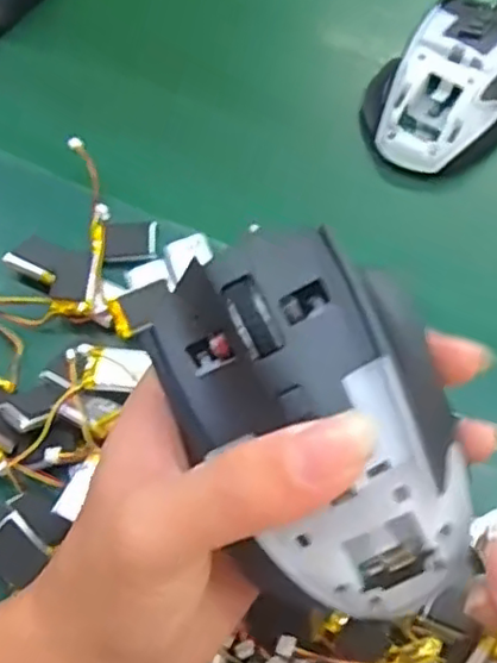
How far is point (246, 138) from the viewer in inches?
29.68

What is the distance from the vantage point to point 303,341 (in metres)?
0.19

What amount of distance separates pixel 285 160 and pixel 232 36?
12.6 cm

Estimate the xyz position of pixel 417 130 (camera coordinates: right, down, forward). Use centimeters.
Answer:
(8.9, -10.5, 40.4)

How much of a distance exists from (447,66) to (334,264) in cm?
23.6

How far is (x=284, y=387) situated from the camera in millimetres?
185

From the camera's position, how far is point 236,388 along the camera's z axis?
0.19m

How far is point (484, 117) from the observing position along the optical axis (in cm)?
38.8

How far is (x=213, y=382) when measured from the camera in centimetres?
19.4

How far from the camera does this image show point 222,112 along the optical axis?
743 mm

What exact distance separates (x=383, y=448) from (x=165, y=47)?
595 mm

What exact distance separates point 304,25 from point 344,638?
2.021ft

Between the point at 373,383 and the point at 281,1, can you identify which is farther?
the point at 281,1

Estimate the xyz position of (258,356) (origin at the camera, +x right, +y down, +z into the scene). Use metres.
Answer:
(0.003, 0.007, 0.189)

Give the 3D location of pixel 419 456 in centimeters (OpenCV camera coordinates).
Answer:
(4.4, 3.2, 18.9)

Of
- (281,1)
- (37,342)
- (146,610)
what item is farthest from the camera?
(281,1)

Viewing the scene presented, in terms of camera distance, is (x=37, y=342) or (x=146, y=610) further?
(x=37, y=342)

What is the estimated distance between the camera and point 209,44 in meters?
0.72

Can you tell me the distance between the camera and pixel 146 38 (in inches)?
27.12

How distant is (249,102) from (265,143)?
0.04 meters

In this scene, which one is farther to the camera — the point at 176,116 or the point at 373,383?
the point at 176,116

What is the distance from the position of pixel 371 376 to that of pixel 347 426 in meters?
0.02

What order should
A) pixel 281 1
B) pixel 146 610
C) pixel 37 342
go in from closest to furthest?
pixel 146 610 < pixel 37 342 < pixel 281 1
